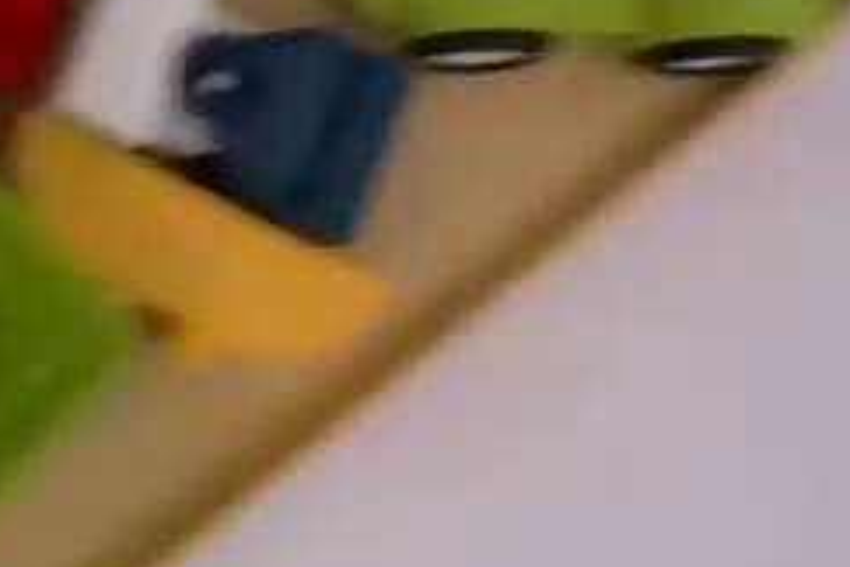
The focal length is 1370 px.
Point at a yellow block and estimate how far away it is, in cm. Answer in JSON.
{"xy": [239, 288], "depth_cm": 21.4}
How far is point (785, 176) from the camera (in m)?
0.288
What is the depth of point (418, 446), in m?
0.262
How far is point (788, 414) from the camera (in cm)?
28.3
